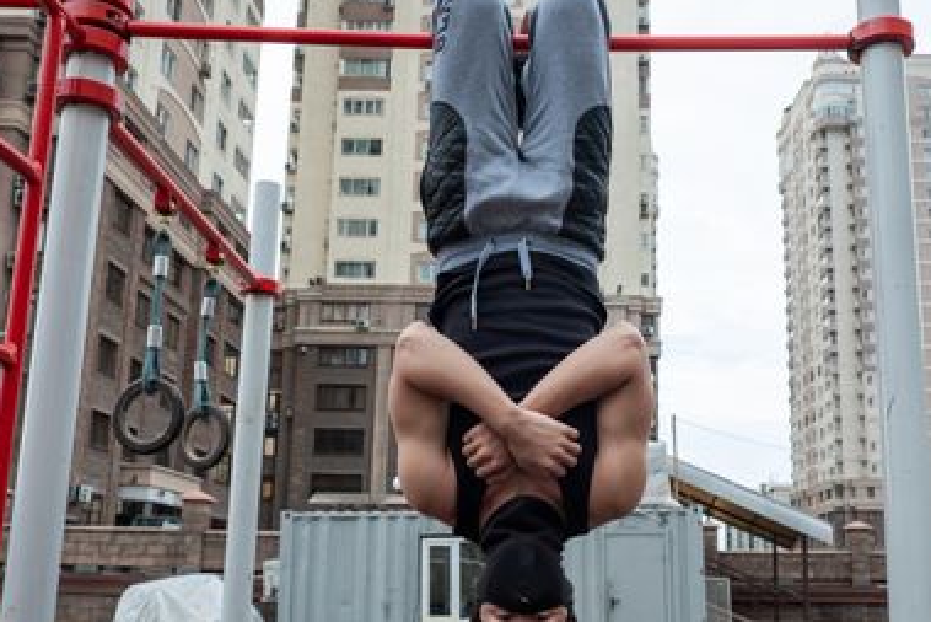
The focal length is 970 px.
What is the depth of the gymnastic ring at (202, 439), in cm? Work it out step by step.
Edges: (204, 405), (204, 472)
True size: about 35.0 cm
Size in the image = 472 - 405 = 67 px
Depth = focal length * true size / size in the image = 970 * 35.0 / 67 = 506.7 cm
